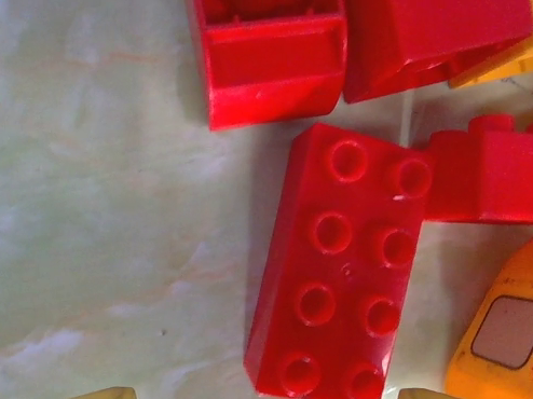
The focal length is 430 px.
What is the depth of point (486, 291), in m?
0.13
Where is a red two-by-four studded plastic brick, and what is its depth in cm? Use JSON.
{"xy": [351, 211], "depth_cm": 9.8}
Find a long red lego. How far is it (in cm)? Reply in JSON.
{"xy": [496, 175], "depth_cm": 9.3}
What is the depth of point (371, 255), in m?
0.10
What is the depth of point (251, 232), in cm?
11.3
